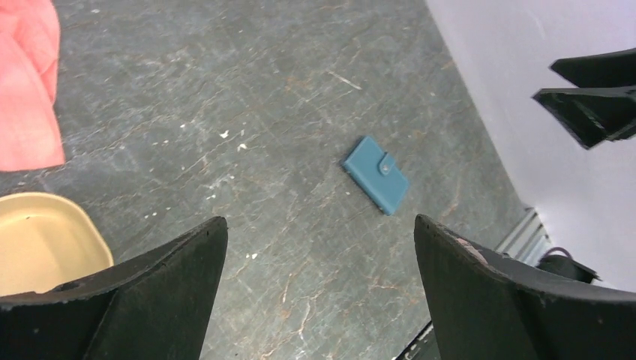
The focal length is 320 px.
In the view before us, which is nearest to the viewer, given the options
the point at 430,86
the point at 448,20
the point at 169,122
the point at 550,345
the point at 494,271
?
the point at 550,345

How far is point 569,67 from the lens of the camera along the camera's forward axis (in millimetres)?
401

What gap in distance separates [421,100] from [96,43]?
0.515 meters

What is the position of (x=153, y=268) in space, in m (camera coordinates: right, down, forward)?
(-0.045, 0.023, 0.085)

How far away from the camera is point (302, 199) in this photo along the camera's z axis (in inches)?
16.25

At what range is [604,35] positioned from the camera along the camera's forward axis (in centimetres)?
57.7

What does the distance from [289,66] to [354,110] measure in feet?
0.399

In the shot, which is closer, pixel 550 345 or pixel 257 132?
pixel 550 345

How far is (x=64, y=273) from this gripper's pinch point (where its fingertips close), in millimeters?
244

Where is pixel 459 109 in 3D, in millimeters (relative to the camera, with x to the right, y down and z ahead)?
(294, -153, 697)

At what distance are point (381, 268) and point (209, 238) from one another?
1.203ft

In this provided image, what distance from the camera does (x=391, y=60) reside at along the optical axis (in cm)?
60.7

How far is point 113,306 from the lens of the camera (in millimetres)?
68

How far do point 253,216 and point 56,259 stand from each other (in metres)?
0.176

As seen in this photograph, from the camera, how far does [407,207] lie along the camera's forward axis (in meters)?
0.519

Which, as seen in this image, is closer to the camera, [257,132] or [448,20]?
[257,132]

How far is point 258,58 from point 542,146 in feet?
2.092

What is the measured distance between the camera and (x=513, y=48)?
0.683 meters

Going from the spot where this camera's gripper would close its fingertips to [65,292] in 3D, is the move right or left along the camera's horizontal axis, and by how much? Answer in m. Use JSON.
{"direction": "left", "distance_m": 0.053}

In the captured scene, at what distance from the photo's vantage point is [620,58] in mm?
370

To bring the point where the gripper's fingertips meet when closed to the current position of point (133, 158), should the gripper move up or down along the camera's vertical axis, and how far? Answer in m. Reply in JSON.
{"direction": "up", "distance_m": 0.041}

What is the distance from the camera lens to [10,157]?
0.856 ft

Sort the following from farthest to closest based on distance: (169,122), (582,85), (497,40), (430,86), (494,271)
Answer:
(497,40) → (430,86) → (582,85) → (169,122) → (494,271)

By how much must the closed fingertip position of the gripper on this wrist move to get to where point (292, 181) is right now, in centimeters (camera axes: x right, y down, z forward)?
(-3.7, -1.8, 26.2)

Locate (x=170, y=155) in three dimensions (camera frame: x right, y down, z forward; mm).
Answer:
(-159, -26, 337)

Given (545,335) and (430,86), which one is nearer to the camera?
(545,335)

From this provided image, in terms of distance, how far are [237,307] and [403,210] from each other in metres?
0.293
